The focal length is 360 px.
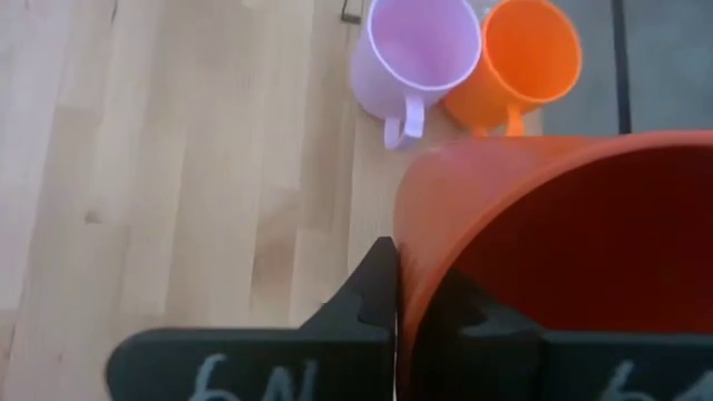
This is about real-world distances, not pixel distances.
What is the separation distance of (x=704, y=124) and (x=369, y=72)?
2201 mm

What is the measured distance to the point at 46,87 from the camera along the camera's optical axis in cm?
40.4

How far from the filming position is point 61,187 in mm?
395

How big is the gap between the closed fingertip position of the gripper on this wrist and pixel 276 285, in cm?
35.3

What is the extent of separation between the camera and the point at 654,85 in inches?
65.44

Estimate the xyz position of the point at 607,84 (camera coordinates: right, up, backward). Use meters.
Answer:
(1.123, 0.519, -1.596)

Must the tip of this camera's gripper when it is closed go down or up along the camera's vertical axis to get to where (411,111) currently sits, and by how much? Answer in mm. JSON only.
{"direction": "up", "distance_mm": 81}

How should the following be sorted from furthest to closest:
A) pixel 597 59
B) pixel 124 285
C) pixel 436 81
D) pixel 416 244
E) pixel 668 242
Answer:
1. pixel 597 59
2. pixel 124 285
3. pixel 436 81
4. pixel 668 242
5. pixel 416 244

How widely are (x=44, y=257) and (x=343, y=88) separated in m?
0.396

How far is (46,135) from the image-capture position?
0.398 m

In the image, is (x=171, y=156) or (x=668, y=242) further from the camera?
(x=171, y=156)

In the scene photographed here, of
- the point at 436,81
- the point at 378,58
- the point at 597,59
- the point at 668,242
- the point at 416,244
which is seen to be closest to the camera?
the point at 416,244

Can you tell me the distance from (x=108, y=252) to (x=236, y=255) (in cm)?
13.7

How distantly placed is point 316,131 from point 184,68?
17.9cm

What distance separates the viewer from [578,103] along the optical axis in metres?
1.543

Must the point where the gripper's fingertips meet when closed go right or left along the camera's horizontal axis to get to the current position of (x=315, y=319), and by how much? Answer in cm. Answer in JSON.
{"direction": "left", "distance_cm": 1.8}

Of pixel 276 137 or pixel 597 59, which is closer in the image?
pixel 276 137

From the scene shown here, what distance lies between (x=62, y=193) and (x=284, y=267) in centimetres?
25.8

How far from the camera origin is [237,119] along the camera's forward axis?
448mm

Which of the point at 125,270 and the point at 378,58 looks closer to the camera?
the point at 378,58

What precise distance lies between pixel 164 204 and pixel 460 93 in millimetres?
345

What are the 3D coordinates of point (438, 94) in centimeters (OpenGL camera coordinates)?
(5.8, 7.6, -25.7)

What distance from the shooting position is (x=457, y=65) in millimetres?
279

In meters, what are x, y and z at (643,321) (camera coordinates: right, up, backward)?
(0.095, -0.040, -0.118)

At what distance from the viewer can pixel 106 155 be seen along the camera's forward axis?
0.409 metres

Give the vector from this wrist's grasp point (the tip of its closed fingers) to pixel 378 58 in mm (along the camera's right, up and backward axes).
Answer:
(4, 115, -136)

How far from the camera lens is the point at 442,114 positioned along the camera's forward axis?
34.6 cm
